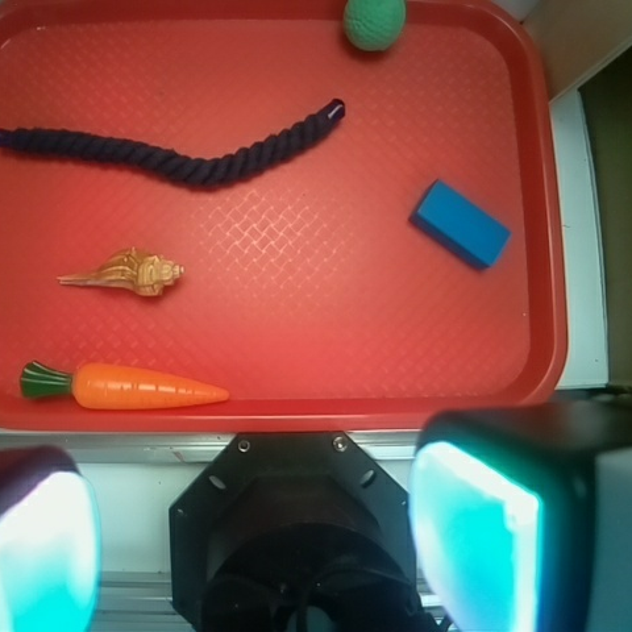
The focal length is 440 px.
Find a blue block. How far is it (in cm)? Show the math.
Location: (460, 224)
Endpoints: (423, 198), (500, 253)
Size in pixels = √((500 − 423)² + (253 − 198)²) = 95 px
Actual size ≈ 6.4 cm
Depth = focal length × actual size ÷ size in pixels = 440 × 6.4 ÷ 95 = 29.6 cm
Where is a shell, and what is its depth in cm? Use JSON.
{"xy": [129, 275], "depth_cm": 25.7}
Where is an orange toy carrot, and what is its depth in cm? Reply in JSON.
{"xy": [142, 387], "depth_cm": 26.5}
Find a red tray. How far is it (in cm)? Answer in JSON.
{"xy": [294, 317], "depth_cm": 28.8}
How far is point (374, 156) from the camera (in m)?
0.294
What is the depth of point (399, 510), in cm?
26.6
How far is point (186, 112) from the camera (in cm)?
29.3
